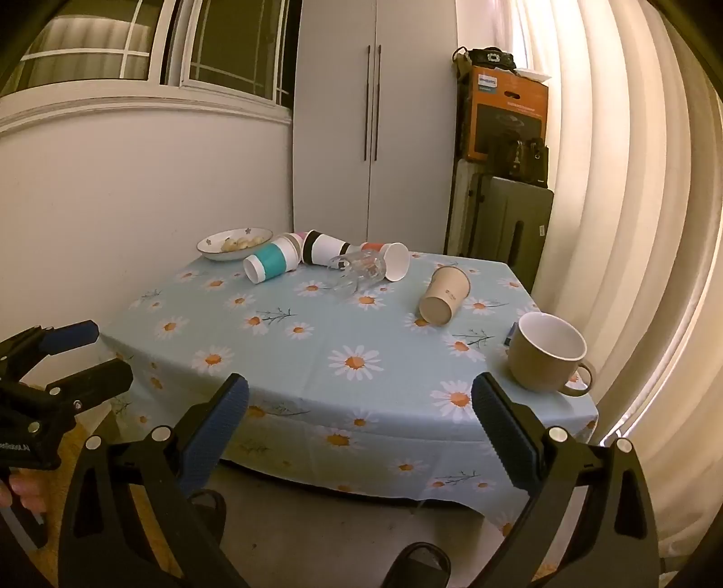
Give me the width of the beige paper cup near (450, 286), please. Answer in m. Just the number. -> 0.055
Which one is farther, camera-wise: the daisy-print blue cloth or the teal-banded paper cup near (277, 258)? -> teal-banded paper cup
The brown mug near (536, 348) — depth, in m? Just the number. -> 0.250
